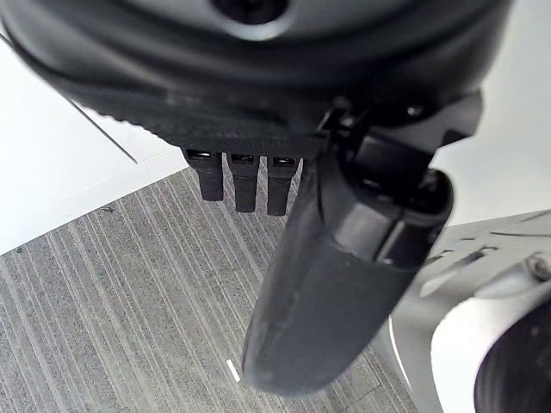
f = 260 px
Please determine how far apart the point at (5, 75) and the point at (172, 283) are.
A) 18 in
B) 10 in
C) 5 in
D) 3 in
A
Need depth of the point at (177, 290) from the camera.
A) 7 in
B) 4 in
C) 13 in
D) 24 in
D
From the camera, how far is the point at (313, 147)?
A) 3 in
B) 2 in
A
Could you check which is nearer to the camera, the point at (5, 75) or the point at (172, 283)?
A) the point at (172, 283)
B) the point at (5, 75)
B
How much is the distance from the point at (139, 393) to the point at (313, 147)?
A) 28 in
B) 14 in
A
Is the point at (225, 61) or the point at (113, 277) the nearer one?
A) the point at (225, 61)
B) the point at (113, 277)
A
Range to the point at (139, 393)?
A) 11 in
B) 22 in
B
